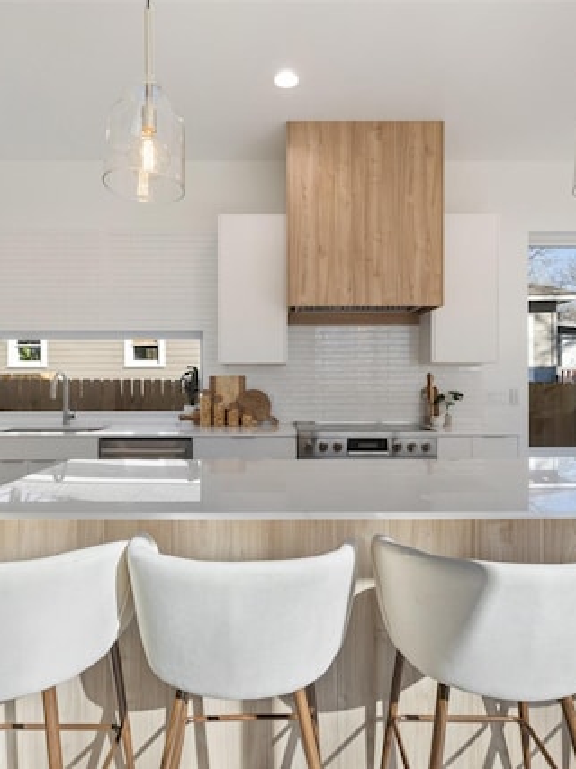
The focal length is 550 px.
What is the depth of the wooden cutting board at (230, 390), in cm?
394.3
